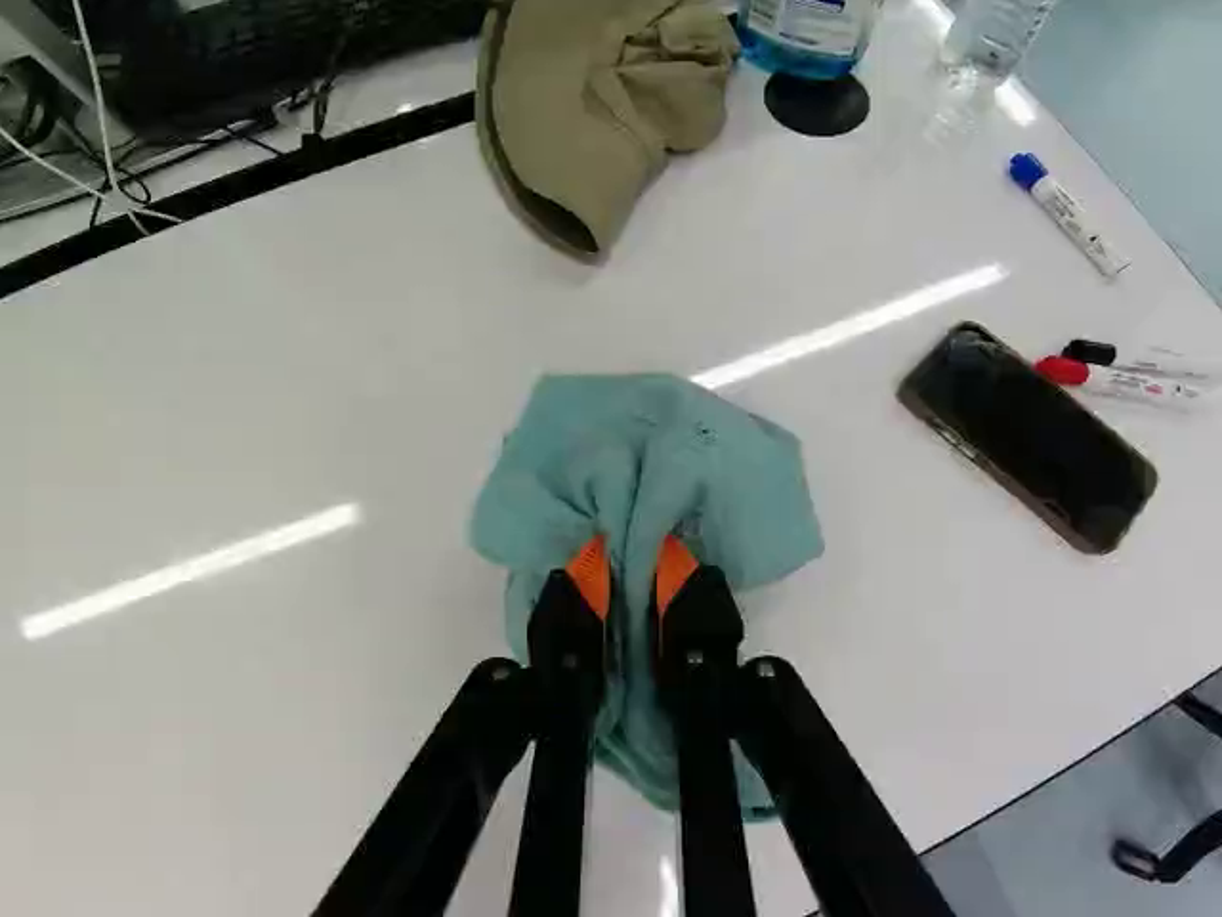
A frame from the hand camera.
When a scanner sweeps this picture from top to bottom, does it reach the phone earlier than the blue-labelled bottle located at column 812, row 39?
Answer:
No
So that the arms' paths don't cross, which object should the left-hand arm in the image handle, the tan hat or the phone?
Answer:
The tan hat
If this photo were printed on thin paper and held up to a light, would the blue-labelled bottle located at column 812, row 39 look to the right or left of the tan hat when seen from the back?
Answer:
Left
